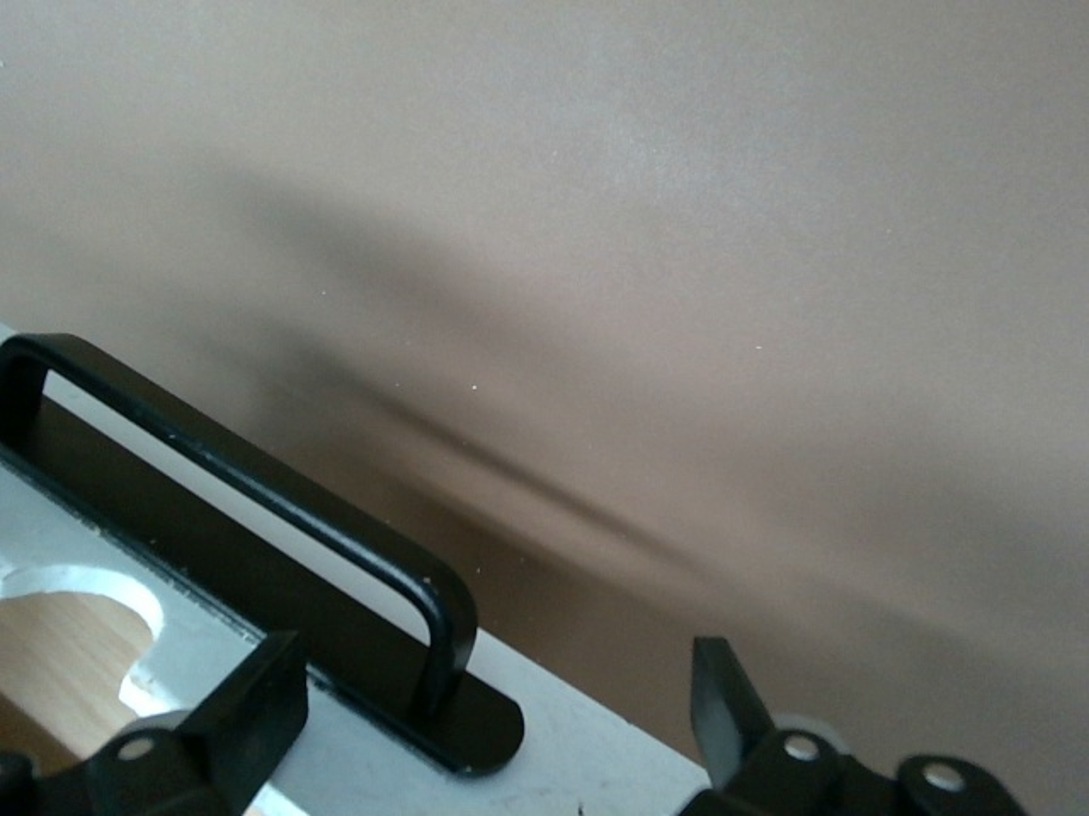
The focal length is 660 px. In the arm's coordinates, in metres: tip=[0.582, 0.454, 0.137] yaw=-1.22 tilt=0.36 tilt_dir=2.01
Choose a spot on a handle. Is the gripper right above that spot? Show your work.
Handle: pixel (256, 485)
Going straight down, the gripper lands at: (629, 505)
Error right in the picture ≈ -0.056 m
Error up in the picture ≈ 0.043 m
Picture right, in the arm's axes = (cos(yaw), sin(yaw)) = (cos(-1.22), sin(-1.22)) = (0.344, -0.939)
Picture up, in the arm's axes = (-sin(yaw), cos(yaw)) = (0.939, 0.344)
Move = error right · picture right + error up · picture up = -0.056 · (0.344, -0.939) + 0.043 · (0.939, 0.344) = (0.021, 0.067) m
Goal = tip + move = (0.582, 0.454) + (0.021, 0.067) = (0.603, 0.521) m
Distance to move = √(0.021² + 0.067²) = 0.070 m
Lined up (within 0.02 m)? 0.070 ≥ 0.02, so no
